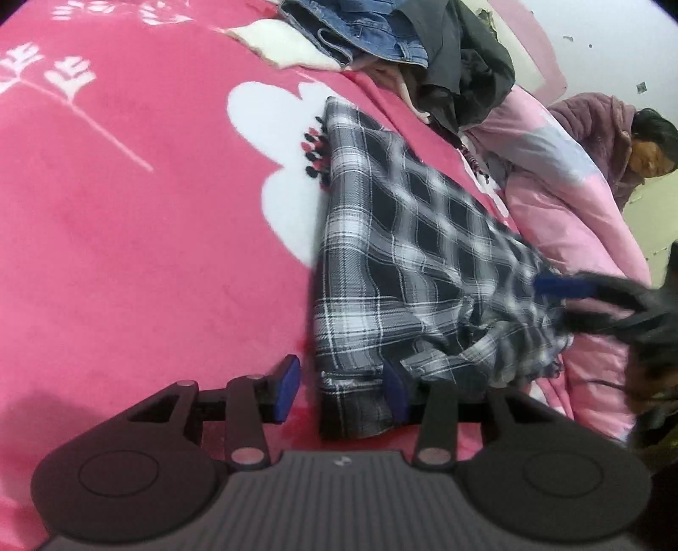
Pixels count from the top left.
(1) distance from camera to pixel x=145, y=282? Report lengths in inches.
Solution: It's about 4.8 inches away.
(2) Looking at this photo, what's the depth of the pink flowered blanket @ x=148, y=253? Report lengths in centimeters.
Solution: Roughly 12.6 centimeters from the viewpoint.
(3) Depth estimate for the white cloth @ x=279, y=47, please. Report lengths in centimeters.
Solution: Roughly 26.5 centimeters.
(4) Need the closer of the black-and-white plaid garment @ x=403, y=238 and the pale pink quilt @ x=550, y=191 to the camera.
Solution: The black-and-white plaid garment is in front.
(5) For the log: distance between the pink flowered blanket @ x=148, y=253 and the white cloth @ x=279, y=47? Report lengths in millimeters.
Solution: 283 millimeters or so.
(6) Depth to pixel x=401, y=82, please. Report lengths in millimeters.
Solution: Maybe 411 millimeters.
